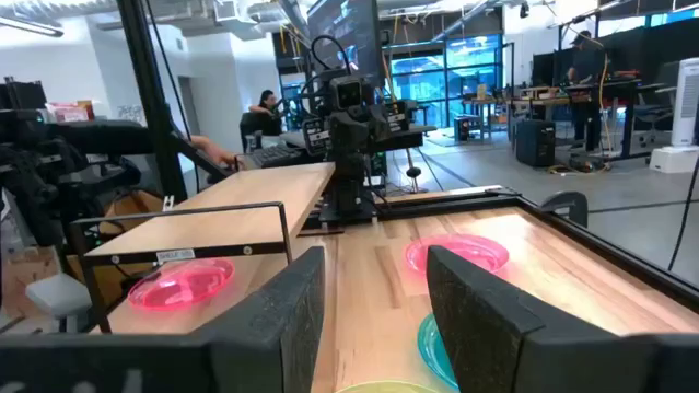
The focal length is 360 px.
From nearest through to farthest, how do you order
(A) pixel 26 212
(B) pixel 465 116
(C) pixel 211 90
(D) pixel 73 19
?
(A) pixel 26 212 → (D) pixel 73 19 → (C) pixel 211 90 → (B) pixel 465 116

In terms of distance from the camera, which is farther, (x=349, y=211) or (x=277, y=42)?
(x=277, y=42)

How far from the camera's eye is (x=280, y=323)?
0.199 ft

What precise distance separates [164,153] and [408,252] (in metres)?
0.52

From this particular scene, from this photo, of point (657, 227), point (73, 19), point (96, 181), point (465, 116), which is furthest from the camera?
point (465, 116)

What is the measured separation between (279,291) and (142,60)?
30.21 inches

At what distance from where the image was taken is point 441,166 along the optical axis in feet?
16.28

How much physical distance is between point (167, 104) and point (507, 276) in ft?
2.30

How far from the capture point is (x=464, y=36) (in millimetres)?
5038

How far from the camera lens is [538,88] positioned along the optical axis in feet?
14.96

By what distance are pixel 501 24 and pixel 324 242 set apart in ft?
17.72

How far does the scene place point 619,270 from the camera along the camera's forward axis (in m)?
0.47

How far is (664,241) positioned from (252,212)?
111.42 inches

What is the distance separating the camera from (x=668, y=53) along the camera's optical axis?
12.524ft

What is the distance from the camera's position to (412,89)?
5.19 meters

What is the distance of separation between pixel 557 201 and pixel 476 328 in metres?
0.69

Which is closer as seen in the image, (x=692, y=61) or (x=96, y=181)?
(x=96, y=181)

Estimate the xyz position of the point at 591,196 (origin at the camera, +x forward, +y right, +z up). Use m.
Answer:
(3.173, 2.170, 0.000)

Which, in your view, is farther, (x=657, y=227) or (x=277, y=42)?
(x=277, y=42)

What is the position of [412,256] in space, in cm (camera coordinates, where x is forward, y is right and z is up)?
(57.9, 10.3, -9.8)

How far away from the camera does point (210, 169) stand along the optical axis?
2.403ft

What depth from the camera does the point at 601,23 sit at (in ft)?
14.28

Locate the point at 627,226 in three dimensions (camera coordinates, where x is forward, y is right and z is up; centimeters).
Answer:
(252.1, 198.4, -21.1)
